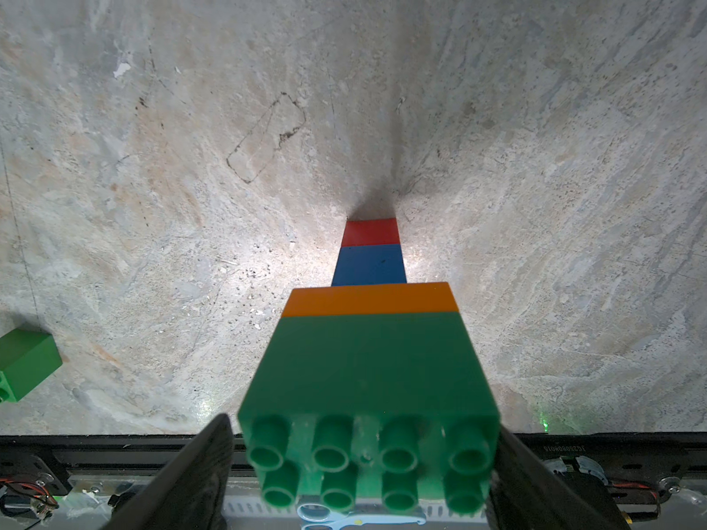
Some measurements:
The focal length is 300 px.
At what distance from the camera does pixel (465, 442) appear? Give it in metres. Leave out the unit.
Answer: 0.067
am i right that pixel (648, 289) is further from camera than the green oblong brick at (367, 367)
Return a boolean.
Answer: true
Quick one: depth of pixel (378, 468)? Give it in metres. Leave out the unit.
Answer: 0.075
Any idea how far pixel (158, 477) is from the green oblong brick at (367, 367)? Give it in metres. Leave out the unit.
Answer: 0.054
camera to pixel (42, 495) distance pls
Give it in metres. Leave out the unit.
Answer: 0.326
